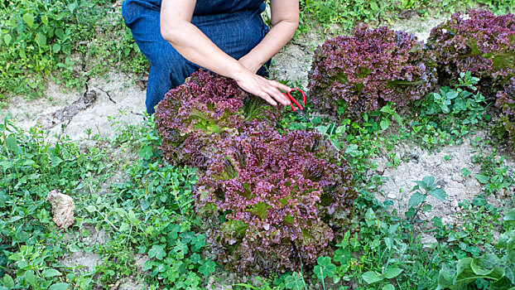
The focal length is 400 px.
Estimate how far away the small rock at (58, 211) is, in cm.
300.6
